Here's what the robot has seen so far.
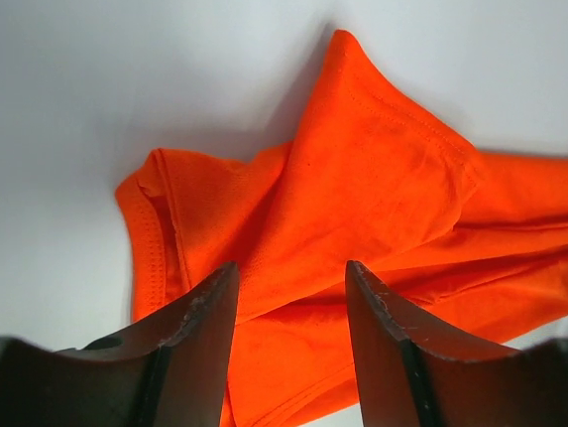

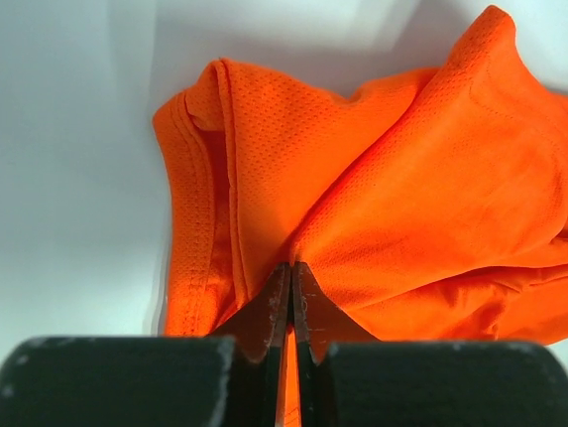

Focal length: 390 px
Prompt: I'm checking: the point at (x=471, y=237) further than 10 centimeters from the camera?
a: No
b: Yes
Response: b

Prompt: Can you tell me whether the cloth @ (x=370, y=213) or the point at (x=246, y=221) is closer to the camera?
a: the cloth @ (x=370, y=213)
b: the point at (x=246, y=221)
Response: b

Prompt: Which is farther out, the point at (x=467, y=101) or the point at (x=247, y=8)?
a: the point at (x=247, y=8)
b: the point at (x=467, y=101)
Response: b

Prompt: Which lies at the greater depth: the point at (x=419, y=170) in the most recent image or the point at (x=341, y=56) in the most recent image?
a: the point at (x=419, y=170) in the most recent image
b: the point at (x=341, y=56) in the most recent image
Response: a

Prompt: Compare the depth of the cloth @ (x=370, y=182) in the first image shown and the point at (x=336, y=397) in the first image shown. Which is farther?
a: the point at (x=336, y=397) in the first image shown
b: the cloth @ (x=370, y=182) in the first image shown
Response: a

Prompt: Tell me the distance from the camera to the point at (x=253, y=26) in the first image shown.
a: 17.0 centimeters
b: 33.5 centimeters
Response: a

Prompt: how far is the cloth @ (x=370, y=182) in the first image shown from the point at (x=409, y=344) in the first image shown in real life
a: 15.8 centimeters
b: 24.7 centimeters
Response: a

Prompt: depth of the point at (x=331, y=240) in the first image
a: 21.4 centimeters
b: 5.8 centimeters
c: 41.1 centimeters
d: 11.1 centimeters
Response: a

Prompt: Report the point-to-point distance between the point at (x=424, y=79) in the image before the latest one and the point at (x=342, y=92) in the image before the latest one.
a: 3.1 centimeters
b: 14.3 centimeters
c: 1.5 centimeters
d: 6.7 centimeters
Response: d

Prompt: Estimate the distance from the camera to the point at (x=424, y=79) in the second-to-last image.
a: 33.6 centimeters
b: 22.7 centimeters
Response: b

